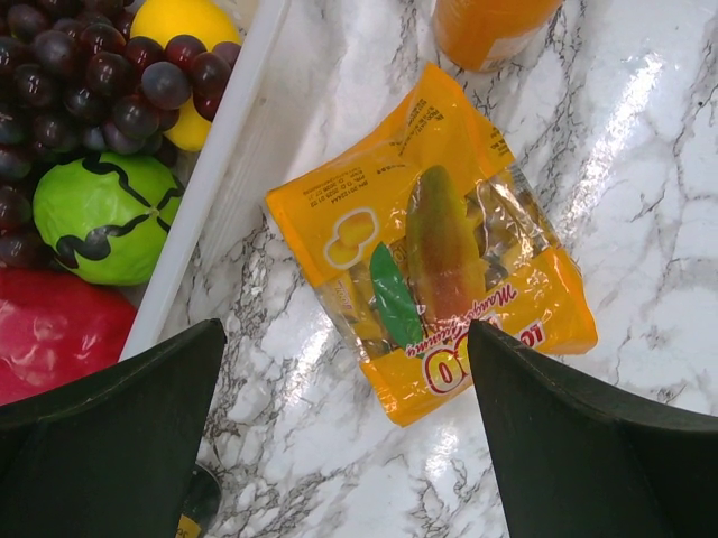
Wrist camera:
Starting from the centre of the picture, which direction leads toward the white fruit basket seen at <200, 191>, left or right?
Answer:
left
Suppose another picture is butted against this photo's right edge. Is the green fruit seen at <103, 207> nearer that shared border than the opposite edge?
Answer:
no
